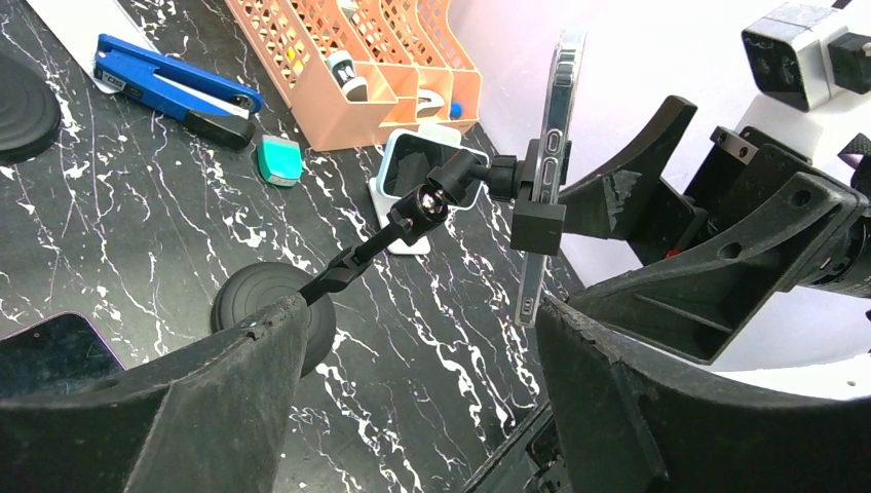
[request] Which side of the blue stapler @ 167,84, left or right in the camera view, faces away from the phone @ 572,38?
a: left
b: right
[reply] a
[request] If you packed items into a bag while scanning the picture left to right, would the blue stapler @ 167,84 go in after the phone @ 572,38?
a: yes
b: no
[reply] b
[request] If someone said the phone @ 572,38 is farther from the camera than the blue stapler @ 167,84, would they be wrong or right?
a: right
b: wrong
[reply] b
